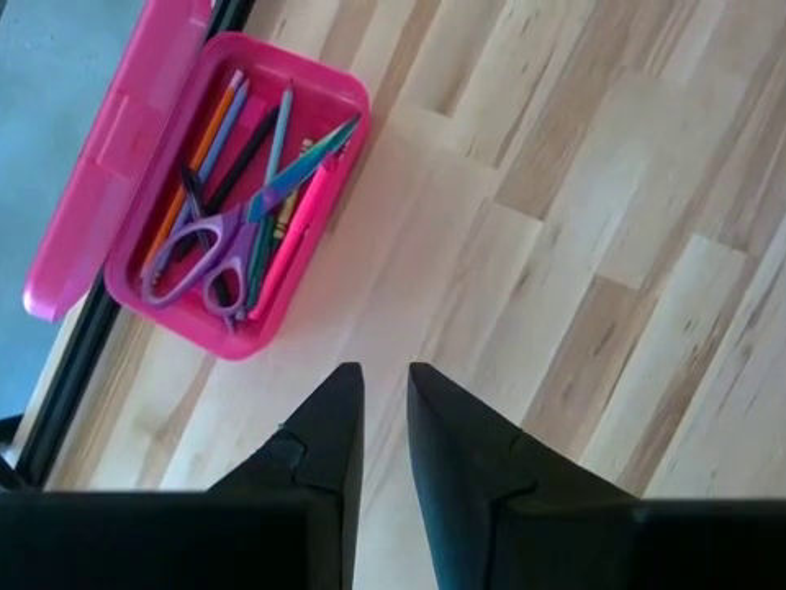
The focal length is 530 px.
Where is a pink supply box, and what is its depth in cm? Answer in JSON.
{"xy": [172, 72], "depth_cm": 28.7}
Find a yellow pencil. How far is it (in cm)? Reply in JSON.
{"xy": [238, 74], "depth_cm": 41.8}
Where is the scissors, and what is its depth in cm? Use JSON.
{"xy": [231, 226], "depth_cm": 39.6}
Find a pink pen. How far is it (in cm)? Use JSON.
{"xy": [311, 197], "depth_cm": 39.3}
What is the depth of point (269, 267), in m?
0.404
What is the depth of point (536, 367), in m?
0.365
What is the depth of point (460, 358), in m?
0.377
